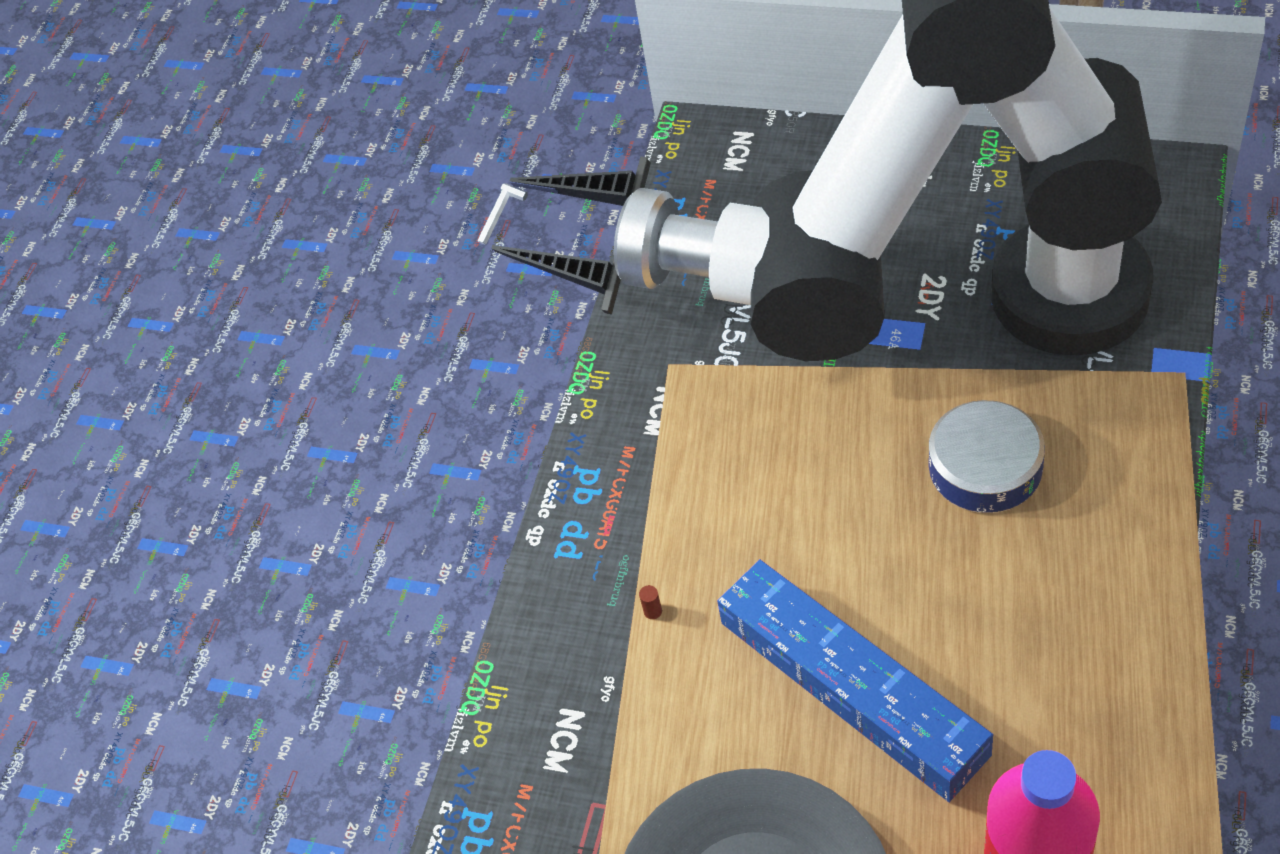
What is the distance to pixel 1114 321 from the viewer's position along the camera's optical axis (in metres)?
1.321

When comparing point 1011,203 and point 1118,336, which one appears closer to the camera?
point 1118,336

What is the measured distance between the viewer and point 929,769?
44.38 inches

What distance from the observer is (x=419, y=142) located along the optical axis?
8.133 ft

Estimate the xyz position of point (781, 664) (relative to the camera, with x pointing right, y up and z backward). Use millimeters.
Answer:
(101, -169, -1207)

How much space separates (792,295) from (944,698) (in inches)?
11.70

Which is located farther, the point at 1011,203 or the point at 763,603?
the point at 1011,203

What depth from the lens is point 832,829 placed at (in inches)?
44.49

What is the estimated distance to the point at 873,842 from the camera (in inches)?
43.91

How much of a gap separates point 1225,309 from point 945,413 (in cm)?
96.6

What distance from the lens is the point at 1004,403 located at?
128.7 cm

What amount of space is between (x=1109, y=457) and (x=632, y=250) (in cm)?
39.3

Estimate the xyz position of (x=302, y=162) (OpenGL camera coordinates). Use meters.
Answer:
(-0.494, 0.387, -2.487)

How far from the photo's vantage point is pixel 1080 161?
118.7 centimetres

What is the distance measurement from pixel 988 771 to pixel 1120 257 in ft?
1.386

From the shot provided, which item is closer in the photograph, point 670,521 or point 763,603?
point 763,603

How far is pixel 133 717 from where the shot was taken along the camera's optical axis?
6.484 ft
